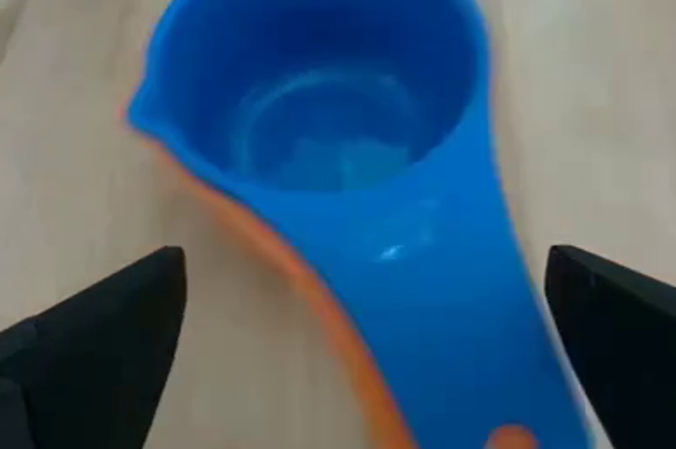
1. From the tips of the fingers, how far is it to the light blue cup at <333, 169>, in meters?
0.057
